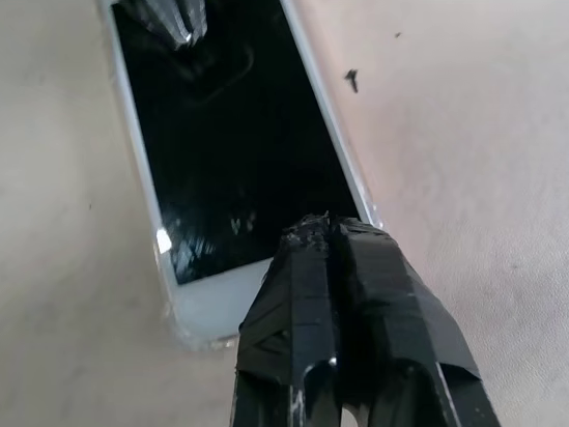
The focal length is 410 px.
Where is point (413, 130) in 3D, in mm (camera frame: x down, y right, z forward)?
(-24, 36, 115)

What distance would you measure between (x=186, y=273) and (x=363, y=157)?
0.187 feet

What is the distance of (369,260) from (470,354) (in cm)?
2.1

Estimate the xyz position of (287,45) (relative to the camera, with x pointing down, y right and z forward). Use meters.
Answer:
(-0.049, 0.001, 0.118)

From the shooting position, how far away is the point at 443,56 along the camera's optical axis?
0.120 meters

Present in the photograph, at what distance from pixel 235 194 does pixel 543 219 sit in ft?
0.273

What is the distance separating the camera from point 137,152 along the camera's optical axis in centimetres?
11.1

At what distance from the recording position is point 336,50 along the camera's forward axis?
12.0 cm

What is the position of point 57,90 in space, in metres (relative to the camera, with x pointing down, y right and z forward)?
(-0.037, -0.068, 0.120)

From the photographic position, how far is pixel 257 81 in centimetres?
11.5

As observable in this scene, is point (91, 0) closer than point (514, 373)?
No

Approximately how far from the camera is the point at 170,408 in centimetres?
10.1

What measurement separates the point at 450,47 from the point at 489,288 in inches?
2.81

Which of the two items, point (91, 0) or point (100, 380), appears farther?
point (91, 0)

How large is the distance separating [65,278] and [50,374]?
0.079ft

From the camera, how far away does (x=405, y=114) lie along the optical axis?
0.116m

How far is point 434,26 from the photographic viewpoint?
0.122 metres

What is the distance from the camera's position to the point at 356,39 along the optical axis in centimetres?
12.1

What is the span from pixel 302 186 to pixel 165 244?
0.039 m

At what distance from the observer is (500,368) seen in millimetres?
101
